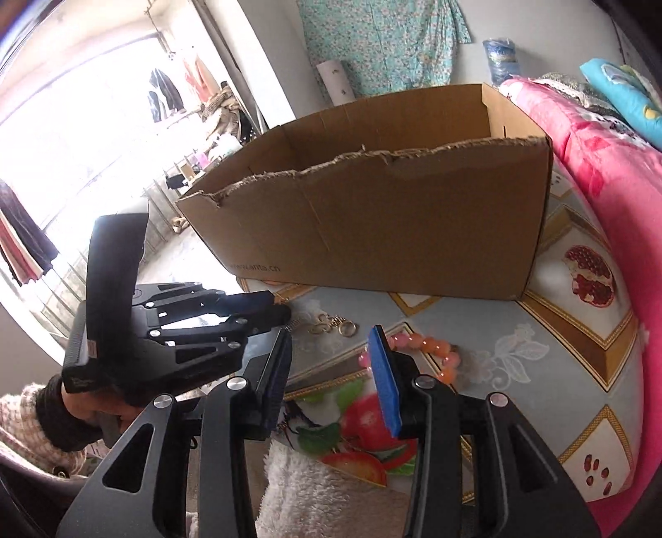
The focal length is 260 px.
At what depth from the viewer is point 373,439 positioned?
0.119 meters

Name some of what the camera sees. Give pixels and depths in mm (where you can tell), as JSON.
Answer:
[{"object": "box", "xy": [372, 231], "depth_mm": 150}, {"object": "white fluffy cloth", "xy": [314, 488], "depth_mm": 109}, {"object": "table", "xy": [517, 331], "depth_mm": 126}, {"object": "bracelet", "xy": [426, 349]}, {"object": "pink quilt", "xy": [612, 174]}]

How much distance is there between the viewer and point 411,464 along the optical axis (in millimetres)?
101

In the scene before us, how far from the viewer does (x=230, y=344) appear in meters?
0.141

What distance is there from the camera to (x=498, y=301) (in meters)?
0.147

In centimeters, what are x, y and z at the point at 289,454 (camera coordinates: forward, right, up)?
(12.9, -2.4, -11.3)

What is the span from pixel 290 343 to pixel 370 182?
0.088m

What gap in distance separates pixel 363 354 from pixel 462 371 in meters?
0.066

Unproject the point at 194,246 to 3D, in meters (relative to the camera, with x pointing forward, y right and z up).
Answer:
(1.712, -1.002, 0.202)

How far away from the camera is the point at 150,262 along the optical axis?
1.996 metres

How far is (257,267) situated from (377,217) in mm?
142

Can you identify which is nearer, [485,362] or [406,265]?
[485,362]

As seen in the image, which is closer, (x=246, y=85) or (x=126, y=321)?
(x=126, y=321)

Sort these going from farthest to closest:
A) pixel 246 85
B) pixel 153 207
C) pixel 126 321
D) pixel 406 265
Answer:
pixel 153 207
pixel 246 85
pixel 406 265
pixel 126 321

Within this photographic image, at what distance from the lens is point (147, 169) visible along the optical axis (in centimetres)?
187.9

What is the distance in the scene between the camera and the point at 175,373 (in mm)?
106

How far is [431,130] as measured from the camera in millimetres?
261

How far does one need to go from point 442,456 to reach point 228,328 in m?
0.141
